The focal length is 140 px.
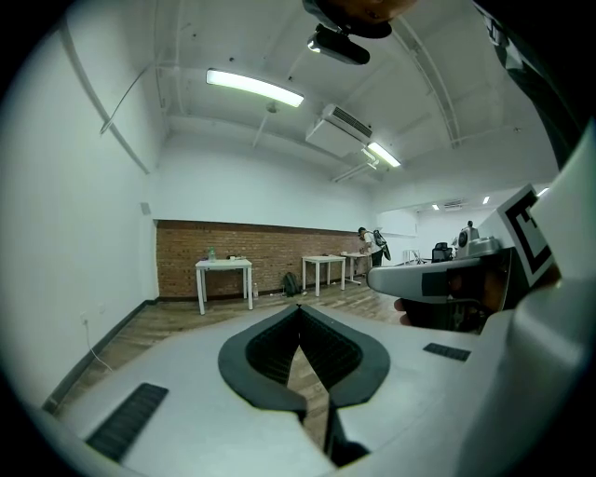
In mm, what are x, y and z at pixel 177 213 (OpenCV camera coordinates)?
(-2001, -389, 1892)

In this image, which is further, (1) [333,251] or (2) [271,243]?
(1) [333,251]

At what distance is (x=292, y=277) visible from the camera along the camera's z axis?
2942mm

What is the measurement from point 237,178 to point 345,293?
320.2 centimetres

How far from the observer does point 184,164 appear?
75.77 inches

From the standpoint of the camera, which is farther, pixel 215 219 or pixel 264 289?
pixel 264 289

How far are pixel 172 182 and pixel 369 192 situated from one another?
5409 mm

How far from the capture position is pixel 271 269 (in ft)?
9.310

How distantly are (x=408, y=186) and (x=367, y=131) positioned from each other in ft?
8.447

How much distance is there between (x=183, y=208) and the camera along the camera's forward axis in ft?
6.391

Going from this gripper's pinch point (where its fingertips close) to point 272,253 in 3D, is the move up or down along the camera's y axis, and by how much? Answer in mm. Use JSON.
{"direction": "down", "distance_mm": 289}

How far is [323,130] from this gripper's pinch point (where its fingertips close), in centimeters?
251.5

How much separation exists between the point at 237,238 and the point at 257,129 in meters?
2.074

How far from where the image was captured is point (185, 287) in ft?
6.602

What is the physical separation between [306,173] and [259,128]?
1488 millimetres

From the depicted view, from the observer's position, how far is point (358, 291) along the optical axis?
2.984 metres

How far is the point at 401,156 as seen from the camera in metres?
3.148

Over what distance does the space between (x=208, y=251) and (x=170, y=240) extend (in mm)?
688

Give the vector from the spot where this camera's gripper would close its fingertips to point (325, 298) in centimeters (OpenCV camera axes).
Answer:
(51.6, 115.4, 250.9)

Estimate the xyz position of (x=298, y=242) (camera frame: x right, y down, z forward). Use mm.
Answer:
(-8, 122, 3183)

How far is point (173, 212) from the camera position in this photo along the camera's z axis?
1.858 meters

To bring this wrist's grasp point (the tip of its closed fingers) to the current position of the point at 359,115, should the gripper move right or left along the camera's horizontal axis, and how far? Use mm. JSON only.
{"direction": "right", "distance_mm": 1162}

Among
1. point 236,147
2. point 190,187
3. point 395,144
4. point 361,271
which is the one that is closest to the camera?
point 190,187

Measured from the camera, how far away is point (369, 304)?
2267mm

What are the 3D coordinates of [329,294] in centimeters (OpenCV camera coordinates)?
(64.0, 121.5, 281.4)

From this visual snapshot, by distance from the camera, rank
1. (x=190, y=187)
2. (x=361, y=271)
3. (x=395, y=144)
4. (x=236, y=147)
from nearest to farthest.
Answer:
(x=190, y=187)
(x=236, y=147)
(x=395, y=144)
(x=361, y=271)

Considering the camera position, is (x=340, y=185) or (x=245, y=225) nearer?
(x=245, y=225)
